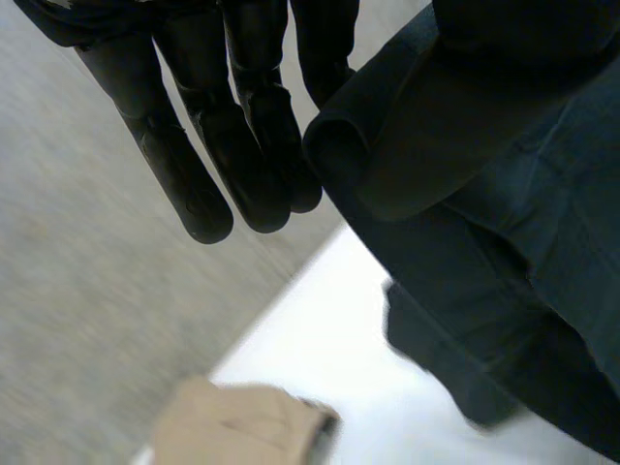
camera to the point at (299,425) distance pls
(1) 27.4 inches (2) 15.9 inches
2
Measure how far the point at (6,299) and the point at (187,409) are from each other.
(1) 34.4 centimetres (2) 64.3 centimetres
1
